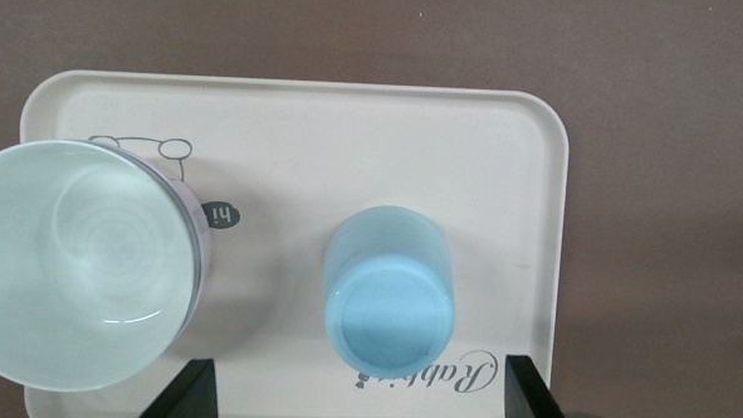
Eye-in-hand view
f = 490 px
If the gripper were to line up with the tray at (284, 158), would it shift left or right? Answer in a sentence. To reach the tray at (284, 158), the hand has to go left.
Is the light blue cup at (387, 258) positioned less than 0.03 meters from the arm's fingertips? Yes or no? no
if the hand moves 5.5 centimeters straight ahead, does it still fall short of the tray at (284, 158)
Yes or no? yes
